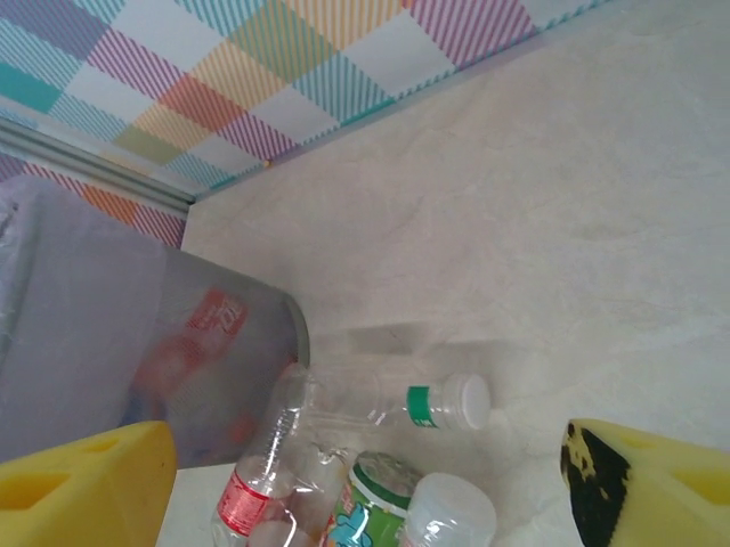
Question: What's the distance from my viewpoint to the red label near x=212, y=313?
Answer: 423 mm.

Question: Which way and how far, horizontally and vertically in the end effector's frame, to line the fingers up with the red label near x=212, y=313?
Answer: The alignment correction needed for the red label near x=212, y=313 in the gripper's frame is 142 mm left and 148 mm down.

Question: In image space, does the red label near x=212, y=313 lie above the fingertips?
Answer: Yes.

